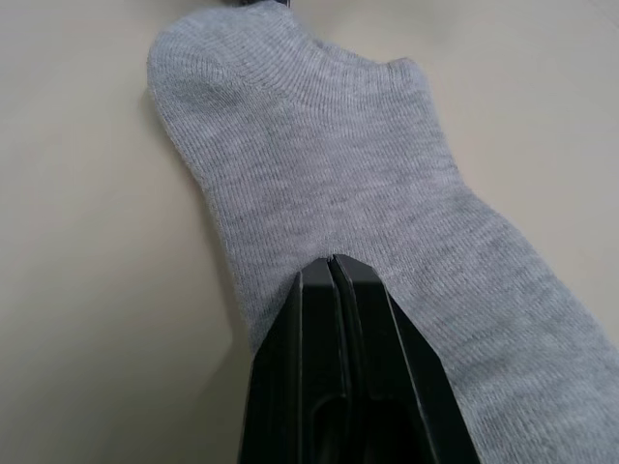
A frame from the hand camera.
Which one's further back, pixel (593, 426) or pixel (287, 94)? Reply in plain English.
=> Of pixel (593, 426) and pixel (287, 94), the more remote from the camera is pixel (287, 94).
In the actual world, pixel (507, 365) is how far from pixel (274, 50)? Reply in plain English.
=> The actual distance between pixel (507, 365) and pixel (274, 50) is close to 10.7 centimeters.
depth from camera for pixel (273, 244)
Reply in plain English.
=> Judging by eye, pixel (273, 244) is 9.6 centimeters from the camera.
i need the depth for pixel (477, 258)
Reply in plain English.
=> The camera sees pixel (477, 258) at a depth of 10.1 centimeters.
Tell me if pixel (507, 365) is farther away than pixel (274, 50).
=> No.
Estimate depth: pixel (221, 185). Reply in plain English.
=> Looking through the camera, pixel (221, 185) is about 10.2 centimeters away.
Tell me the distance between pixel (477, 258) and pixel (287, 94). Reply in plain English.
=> A straight line from pixel (477, 258) to pixel (287, 94) would be 7.2 centimeters long.
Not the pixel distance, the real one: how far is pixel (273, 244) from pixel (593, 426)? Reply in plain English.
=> The direct distance between pixel (273, 244) and pixel (593, 426) works out to 8.0 centimeters.
